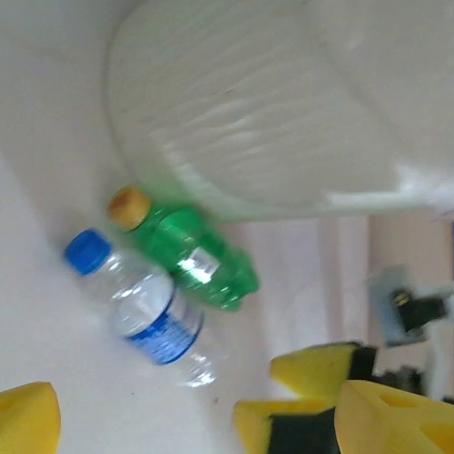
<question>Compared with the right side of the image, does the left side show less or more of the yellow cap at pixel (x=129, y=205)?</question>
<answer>More</answer>
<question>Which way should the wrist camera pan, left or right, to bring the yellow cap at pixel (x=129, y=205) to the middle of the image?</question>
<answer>Left</answer>
